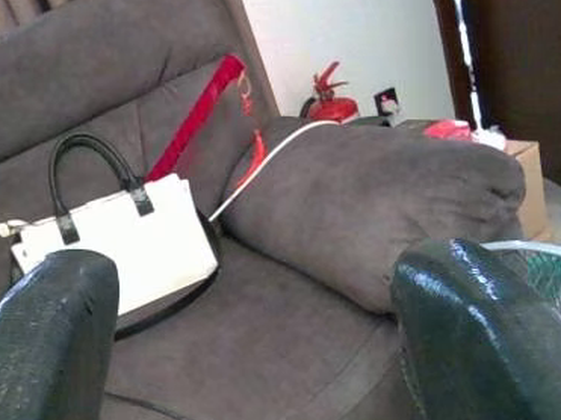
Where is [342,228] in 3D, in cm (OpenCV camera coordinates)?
(8.2, 2.6, 85.4)

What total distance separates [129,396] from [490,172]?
552mm

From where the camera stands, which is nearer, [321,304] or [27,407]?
[27,407]

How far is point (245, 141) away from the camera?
3.849 feet

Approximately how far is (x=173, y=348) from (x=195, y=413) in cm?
11.8

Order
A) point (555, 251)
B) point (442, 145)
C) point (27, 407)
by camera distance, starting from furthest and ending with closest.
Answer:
point (442, 145)
point (555, 251)
point (27, 407)

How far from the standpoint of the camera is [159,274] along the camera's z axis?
3.179ft

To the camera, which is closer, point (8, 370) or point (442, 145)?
point (8, 370)

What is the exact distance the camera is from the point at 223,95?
1.12 metres

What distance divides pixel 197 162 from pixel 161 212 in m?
0.17

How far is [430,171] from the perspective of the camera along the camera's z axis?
2.742 ft

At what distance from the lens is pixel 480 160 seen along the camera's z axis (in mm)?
834

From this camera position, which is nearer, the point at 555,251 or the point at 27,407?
the point at 27,407

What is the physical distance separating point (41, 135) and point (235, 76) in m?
0.38

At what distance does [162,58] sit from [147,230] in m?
0.38

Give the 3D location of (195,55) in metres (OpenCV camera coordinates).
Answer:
(-0.171, -0.307, 1.208)

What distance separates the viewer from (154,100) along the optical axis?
3.851 ft

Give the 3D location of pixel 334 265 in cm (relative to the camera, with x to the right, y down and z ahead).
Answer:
(7.2, 7.5, 84.5)

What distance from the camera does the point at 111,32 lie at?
113.7 centimetres

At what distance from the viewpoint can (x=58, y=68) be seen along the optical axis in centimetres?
110.1

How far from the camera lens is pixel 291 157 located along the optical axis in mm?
1070

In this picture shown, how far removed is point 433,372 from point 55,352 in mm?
56

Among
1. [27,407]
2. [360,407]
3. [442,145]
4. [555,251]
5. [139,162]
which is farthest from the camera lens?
[139,162]
